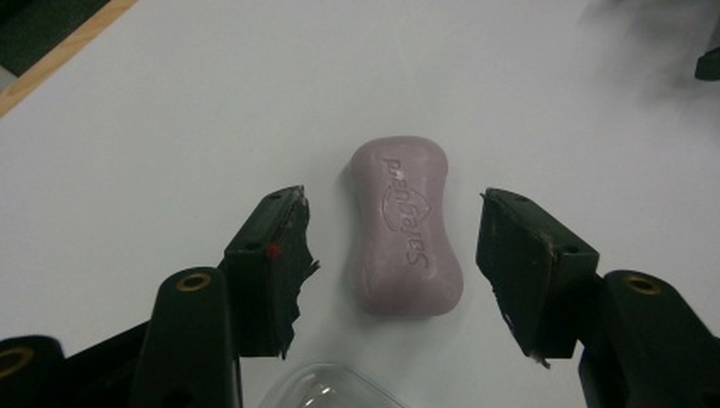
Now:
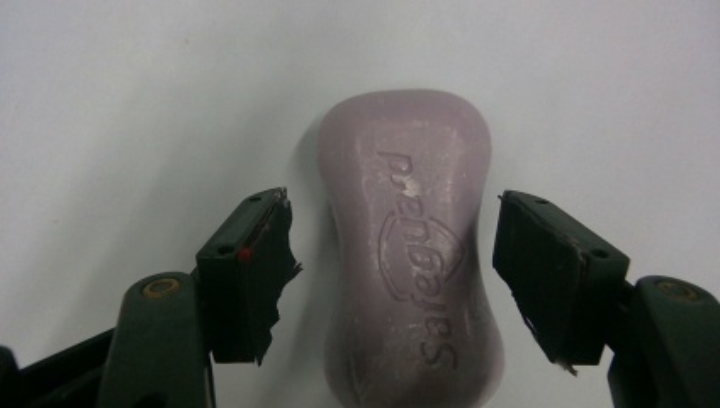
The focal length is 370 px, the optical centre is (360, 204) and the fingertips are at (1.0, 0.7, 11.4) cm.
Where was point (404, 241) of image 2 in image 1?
[396, 200]
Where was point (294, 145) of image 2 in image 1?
[337, 175]
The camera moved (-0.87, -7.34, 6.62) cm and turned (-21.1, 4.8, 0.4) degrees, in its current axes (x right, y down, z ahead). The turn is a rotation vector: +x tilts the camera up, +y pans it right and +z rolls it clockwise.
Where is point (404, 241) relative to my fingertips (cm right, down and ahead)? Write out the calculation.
Match in image 1: (396, 200)
Lens distortion: small
With the camera's turn undone = (396, 200) rotated by (21.1, -4.8, -0.4) degrees = (366, 57)
Disparity in y = 57 - 241 = -184 px
Pixels from centre = 57 - 204 = -147 px
Depth = (focal length * move down - pixels from centre * move ahead) / disparity = (370 * (-7.34) - (-147) * 6.62) / (-184) = (-2715.8 - (-973.14)) / (-184) = -1742.66 / (-184) = 9.5 cm
Right of the camera = (x - centre x) * depth / focal length = (404 - 360) * 9.5 / 370 = 1.1 cm
Down from the camera = (y - centre y) * depth / focal length = (241 - 204) * 9.5 / 370 = 0.9 cm
Offset = (right, down, depth) - fingertips = (1.1, 0.9, 9.5) - (1.0, 0.7, 11.4) = (0.1, 0.2, -1.9) cm
Between the fingers? yes
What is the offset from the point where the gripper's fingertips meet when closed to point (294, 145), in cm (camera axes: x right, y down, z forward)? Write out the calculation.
Match in image 1: (337, 175)
Lens distortion: small
With the camera's turn undone = (337, 175) rotated by (21.1, -4.8, -0.4) degrees = (300, 26)
Disparity in y = 26 - 145 = -119 px
Pixels from centre = 26 - 204 = -178 px
Depth = (focal length * move down - pixels from centre * move ahead) / disparity = (370 * (-7.34) - (-178) * 6.62) / (-119) = (-2715.8 - (-1178.36)) / (-119) = -1537.44 / (-119) = 12.9 cm
Right of the camera = (x - centre x) * depth / focal length = (294 - 360) * 12.9 / 370 = -2.3 cm
Down from the camera = (y - centre y) * depth / focal length = (145 - 204) * 12.9 / 370 = -2.1 cm
Offset = (right, down, depth) - fingertips = (-2.3, -2.1, 12.9) - (1.0, 0.7, 11.4) = (-3.3, -2.8, 1.5) cm
Between the fingers? no
